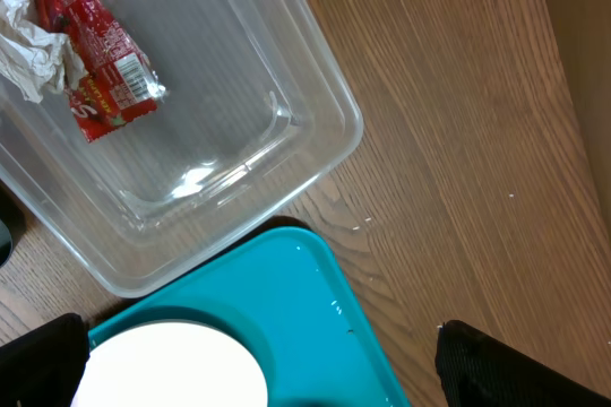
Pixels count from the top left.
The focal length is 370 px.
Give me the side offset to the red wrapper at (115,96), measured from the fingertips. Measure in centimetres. 10.5 left
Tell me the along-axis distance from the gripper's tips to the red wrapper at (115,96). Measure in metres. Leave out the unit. 0.197
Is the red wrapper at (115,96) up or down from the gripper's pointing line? up
